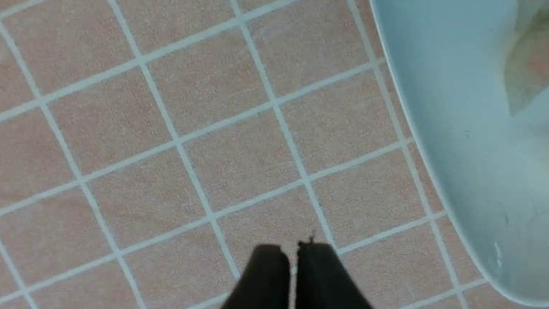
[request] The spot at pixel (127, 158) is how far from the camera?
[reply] About 28.8 cm.
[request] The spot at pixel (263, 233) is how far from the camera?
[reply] About 29.8 cm.
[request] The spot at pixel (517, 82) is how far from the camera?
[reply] About 26.9 cm.
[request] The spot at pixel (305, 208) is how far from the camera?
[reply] About 29.5 cm.
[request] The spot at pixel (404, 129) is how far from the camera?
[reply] About 28.7 cm.
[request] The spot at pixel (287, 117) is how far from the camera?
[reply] About 28.5 cm.
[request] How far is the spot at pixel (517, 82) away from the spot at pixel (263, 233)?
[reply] About 12.9 cm.
